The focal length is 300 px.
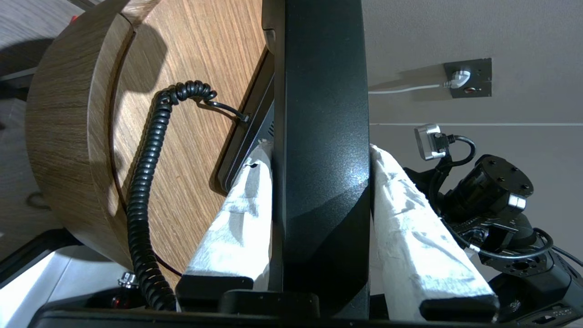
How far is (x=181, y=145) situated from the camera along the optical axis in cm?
28.9

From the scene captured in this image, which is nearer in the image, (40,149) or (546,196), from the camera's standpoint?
(40,149)

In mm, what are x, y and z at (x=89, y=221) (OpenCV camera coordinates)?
(-177, 46, 256)

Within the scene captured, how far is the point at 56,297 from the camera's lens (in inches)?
20.61

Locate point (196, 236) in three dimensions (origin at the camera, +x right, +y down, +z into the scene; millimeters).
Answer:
(-99, 70, 305)

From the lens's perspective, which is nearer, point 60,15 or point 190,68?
point 190,68

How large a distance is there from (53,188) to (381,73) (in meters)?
0.692

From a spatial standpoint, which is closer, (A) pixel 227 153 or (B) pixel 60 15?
(A) pixel 227 153

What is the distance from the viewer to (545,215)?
810 mm

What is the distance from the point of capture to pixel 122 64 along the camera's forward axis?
243 millimetres

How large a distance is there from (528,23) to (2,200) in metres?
1.060

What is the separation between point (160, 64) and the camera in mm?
275

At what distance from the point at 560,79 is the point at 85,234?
0.919 m

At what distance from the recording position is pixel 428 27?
0.548m

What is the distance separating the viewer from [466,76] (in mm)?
688

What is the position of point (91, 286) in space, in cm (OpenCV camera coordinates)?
(-39.1, 22.9, 57.0)

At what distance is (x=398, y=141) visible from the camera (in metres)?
1.063

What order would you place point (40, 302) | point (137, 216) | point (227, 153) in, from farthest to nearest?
point (40, 302) → point (227, 153) → point (137, 216)

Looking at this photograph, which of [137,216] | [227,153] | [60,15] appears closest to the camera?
[137,216]

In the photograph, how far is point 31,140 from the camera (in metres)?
0.283

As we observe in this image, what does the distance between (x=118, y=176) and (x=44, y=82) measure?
4.75 inches

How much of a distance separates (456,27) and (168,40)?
509 millimetres

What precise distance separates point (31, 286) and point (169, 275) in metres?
0.402
